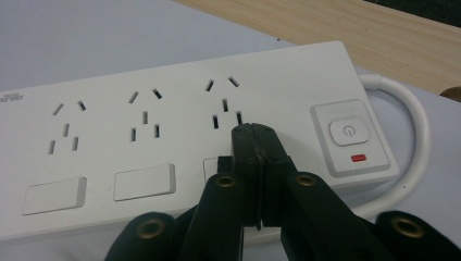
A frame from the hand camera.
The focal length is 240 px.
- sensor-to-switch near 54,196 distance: 112 millimeters
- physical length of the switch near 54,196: 30 millimeters
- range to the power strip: 124 millimeters
